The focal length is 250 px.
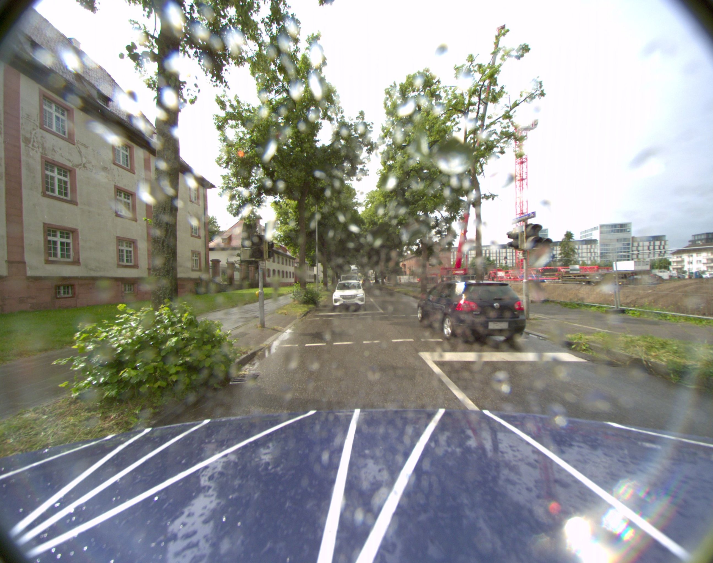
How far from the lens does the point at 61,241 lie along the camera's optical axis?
1318 cm

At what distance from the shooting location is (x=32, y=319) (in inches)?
375

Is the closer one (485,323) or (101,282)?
(485,323)

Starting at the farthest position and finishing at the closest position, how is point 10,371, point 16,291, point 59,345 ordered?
point 16,291, point 59,345, point 10,371

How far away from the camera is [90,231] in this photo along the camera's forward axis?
14.5 m

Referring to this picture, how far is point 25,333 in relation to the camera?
668 cm

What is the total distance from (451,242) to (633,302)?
23.7 meters

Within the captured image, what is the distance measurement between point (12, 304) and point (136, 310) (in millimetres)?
5251

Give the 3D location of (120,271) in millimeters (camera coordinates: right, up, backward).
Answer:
(-15517, 822, -16391)

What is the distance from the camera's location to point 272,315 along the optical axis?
11.1 meters

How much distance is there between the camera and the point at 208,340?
3.75 metres

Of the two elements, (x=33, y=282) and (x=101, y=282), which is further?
(x=101, y=282)

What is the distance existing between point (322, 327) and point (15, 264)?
1448 cm

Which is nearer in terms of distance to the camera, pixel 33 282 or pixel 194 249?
pixel 33 282

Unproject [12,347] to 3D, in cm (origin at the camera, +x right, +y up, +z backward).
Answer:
(-780, -142, -566)

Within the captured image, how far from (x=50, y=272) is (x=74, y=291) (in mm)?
1420

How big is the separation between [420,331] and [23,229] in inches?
716

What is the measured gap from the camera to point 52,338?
6276mm

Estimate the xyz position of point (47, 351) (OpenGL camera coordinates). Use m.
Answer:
(-6.68, -1.45, -5.39)

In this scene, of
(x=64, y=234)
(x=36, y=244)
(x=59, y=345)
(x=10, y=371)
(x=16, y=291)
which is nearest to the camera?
(x=10, y=371)

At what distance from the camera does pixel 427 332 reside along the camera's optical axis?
7.58 metres

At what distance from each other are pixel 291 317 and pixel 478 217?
30.8 ft

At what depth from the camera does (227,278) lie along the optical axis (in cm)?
3531
